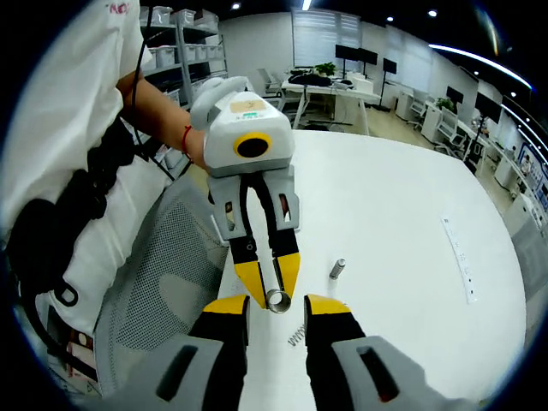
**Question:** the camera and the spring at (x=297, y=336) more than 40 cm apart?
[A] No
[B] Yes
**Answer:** [A] No

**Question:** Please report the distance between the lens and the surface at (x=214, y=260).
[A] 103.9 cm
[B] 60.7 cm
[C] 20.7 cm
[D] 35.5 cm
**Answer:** [D] 35.5 cm

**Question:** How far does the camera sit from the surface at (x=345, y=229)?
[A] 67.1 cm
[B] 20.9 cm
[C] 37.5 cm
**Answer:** [C] 37.5 cm

